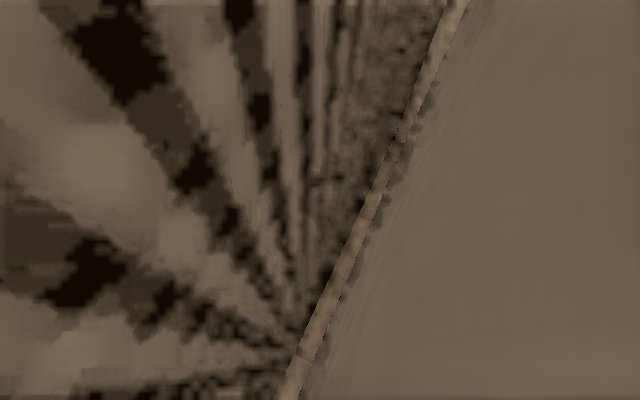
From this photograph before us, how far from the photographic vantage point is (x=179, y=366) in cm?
11.8

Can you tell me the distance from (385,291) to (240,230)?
0.089 m

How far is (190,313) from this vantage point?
108 mm

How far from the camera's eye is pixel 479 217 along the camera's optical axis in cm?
6.3

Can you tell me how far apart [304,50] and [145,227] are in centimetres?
9.4

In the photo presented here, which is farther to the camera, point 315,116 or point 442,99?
point 442,99

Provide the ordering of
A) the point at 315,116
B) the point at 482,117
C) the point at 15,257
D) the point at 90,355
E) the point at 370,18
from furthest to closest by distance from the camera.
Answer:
the point at 370,18, the point at 315,116, the point at 482,117, the point at 90,355, the point at 15,257

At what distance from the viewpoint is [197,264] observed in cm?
9.7

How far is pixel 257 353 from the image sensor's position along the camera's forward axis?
283 millimetres

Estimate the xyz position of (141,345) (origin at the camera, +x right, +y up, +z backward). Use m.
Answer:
(-0.063, -0.051, -0.086)

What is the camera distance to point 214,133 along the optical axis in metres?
0.077

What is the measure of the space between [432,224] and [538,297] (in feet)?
0.236

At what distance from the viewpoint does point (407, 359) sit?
70 millimetres

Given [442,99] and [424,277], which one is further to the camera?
[442,99]

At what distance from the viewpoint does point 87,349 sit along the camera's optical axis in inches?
2.58

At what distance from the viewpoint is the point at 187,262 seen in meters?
0.091

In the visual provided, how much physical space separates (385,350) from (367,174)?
27.43 inches

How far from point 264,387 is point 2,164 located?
0.594m

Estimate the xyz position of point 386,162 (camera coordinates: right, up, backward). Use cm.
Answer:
(43.1, 24.3, -157.7)

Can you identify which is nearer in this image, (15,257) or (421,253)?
(15,257)

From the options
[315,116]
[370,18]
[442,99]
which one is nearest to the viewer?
[315,116]

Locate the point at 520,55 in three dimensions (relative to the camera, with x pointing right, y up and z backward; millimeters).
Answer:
(70, 51, -85)

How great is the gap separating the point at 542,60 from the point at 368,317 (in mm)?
152
